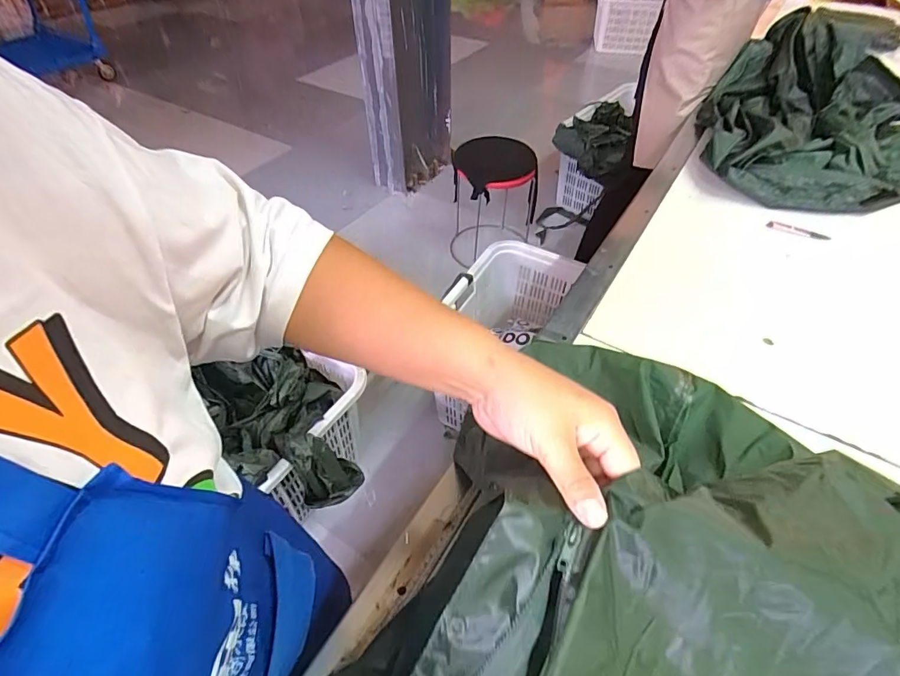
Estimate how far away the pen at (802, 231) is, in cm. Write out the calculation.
Edges: (766, 223), (831, 239)
Real size across the line of sight ≈ 12.9 cm
Apparent size = sqrt((831 - 766)^2 + (239 - 223)^2) = 67 px
Focal length ≈ 470 px
Depth = focal length * real size / apparent size = 470 * 12.9 / 67 = 90.5 cm
